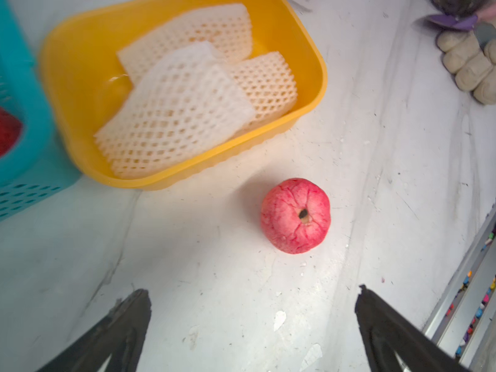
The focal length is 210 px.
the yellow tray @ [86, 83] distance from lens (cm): 21.7
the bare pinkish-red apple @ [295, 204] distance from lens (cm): 18.3
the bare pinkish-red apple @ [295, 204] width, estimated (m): 0.065
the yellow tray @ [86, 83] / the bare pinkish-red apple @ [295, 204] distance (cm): 24.2
